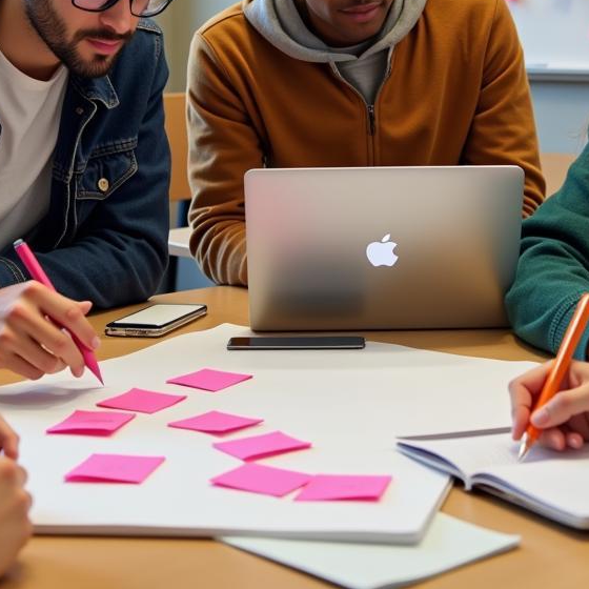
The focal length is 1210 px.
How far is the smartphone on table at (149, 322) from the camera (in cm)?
155.4
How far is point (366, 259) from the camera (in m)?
1.48
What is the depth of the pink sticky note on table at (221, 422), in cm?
113.9
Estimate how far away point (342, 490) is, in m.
0.97
